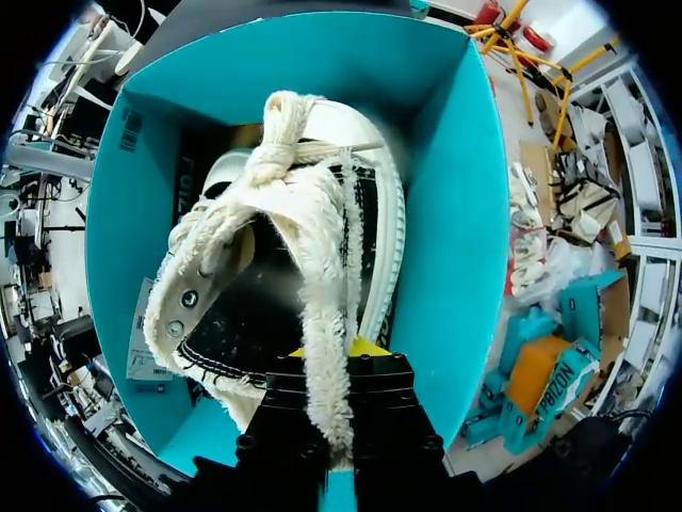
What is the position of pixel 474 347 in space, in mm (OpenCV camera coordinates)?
(71, 50, 98)

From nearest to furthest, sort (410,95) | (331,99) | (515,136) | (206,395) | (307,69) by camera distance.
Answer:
(307,69)
(410,95)
(331,99)
(206,395)
(515,136)

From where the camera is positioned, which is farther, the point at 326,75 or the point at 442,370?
the point at 326,75

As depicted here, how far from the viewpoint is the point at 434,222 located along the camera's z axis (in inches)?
6.24

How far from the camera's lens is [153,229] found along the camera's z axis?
17.0cm

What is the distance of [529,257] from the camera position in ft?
2.85

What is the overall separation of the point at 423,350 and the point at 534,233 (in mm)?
1200

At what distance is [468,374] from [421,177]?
0.16 meters

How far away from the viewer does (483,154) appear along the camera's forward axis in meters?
0.10

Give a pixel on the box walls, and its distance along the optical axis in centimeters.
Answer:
(447, 213), 14.1 centimeters

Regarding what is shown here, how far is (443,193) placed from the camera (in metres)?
0.14

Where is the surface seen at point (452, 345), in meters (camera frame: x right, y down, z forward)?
(0.068, 0.056, 0.119)

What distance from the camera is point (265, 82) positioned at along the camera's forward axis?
148mm

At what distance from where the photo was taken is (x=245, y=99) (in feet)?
0.56

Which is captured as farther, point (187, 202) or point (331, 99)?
point (187, 202)

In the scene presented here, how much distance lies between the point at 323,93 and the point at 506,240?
19.4cm

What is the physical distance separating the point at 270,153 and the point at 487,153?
0.371ft

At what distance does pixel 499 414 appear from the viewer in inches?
32.62

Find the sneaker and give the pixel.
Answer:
(320, 193)
